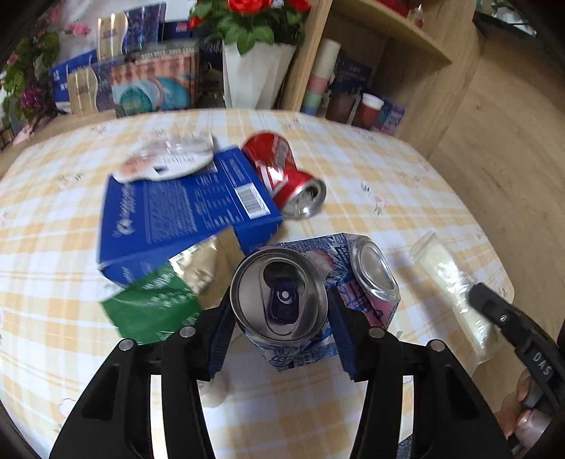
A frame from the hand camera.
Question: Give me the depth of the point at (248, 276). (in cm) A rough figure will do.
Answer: 11 cm.

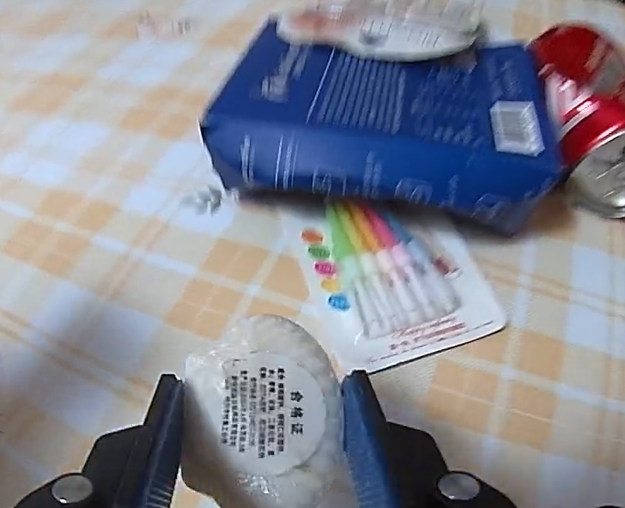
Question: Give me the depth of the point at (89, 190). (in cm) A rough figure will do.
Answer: 26 cm.

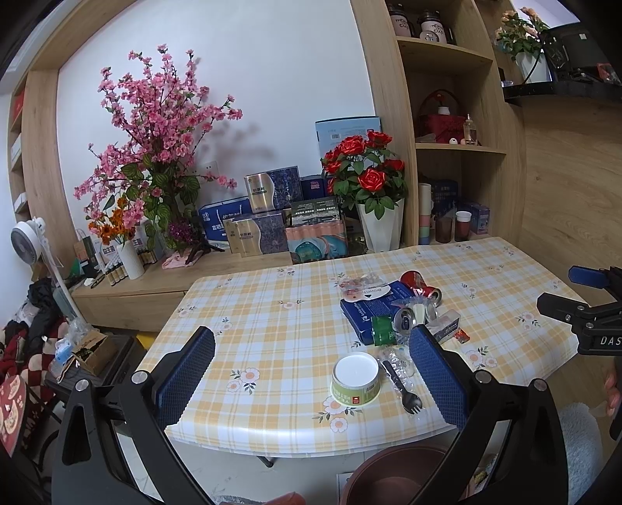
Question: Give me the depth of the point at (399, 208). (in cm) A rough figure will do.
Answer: 74 cm.

